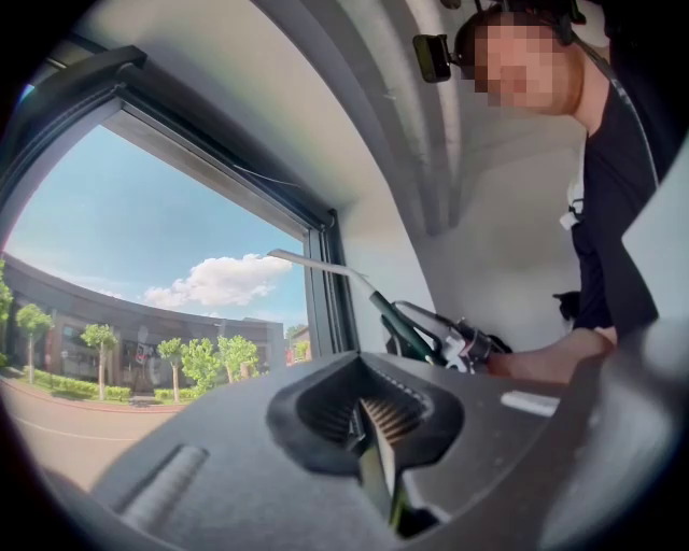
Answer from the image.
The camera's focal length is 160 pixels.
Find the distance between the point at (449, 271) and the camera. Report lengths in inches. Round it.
48in.
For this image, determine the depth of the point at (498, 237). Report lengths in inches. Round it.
41in.
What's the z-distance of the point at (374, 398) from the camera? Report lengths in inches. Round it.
3in.
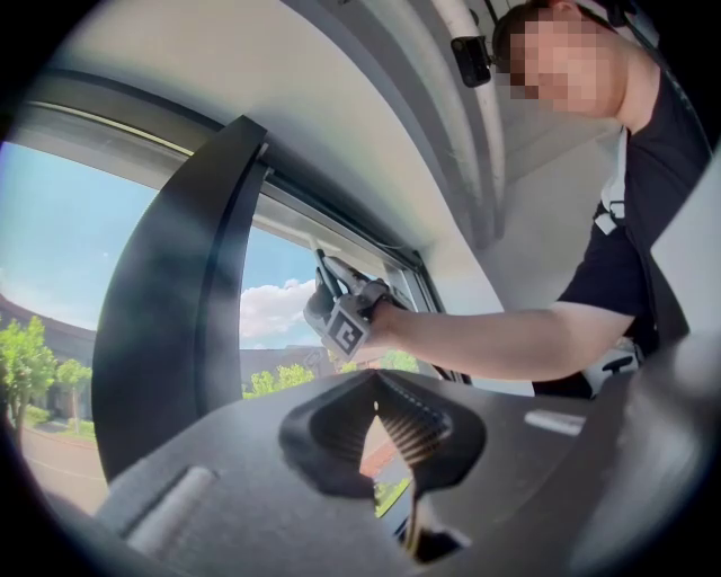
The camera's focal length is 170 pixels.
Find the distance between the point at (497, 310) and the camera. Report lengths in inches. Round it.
24in.
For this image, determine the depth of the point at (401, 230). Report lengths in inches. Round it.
28in.
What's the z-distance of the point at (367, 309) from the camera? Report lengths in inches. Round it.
9in.
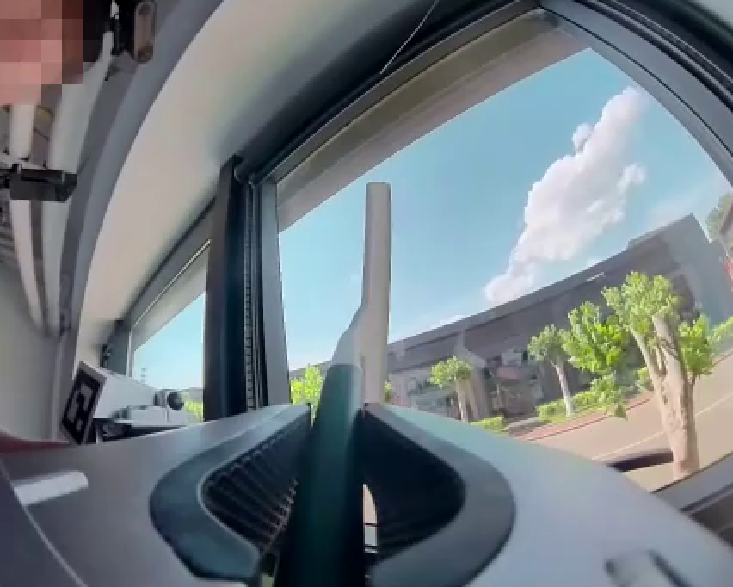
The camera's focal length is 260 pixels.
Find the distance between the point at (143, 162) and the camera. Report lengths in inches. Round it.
20in.
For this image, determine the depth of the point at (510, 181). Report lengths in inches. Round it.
16in.
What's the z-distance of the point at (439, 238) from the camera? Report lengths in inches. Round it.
18in.
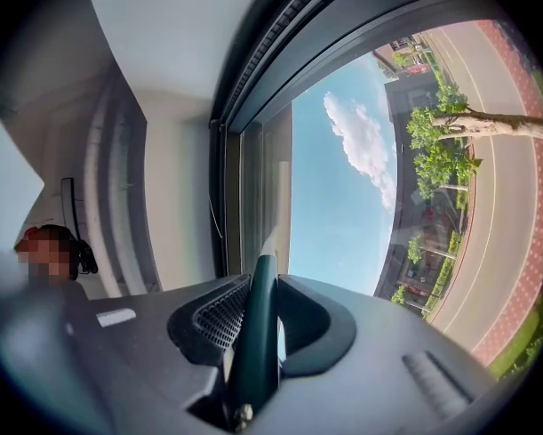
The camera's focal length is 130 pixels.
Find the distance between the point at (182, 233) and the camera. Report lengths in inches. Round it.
19in.
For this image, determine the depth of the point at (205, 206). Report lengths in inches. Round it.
20in.
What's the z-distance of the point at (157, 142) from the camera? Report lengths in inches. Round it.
14in.
